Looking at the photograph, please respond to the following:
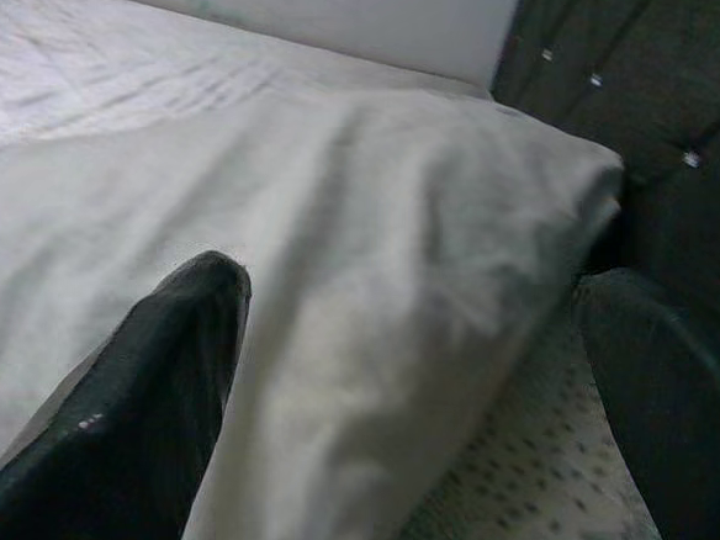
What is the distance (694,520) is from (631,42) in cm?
66.3

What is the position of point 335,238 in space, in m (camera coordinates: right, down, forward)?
(-0.011, -0.014, 0.232)

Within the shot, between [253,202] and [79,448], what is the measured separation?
19.3 cm

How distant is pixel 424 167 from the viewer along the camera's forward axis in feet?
1.001

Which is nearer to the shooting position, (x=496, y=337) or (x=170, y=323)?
(x=170, y=323)

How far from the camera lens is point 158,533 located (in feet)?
0.223

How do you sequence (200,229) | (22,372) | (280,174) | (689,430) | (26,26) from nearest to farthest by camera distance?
(689,430) → (22,372) → (200,229) → (280,174) → (26,26)

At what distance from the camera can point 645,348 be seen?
0.077 m

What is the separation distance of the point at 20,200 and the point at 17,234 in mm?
29

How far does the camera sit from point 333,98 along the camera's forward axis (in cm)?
37.0

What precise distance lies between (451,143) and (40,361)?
0.880 feet

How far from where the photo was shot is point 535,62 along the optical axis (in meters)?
0.973

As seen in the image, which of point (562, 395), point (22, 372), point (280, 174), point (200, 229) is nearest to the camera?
point (22, 372)

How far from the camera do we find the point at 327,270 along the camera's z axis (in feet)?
0.709

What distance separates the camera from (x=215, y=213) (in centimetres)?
23.3

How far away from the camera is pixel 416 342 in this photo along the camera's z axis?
0.684 ft

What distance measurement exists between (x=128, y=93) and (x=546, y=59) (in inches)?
28.51

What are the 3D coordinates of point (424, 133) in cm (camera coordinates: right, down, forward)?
(4.5, -9.4, 34.4)

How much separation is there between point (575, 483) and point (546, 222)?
172 millimetres

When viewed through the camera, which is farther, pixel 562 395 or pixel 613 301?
pixel 562 395

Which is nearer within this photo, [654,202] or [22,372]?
[22,372]

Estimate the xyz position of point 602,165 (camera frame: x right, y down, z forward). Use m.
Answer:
(0.226, -0.097, 0.462)

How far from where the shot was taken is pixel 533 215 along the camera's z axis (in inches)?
13.39
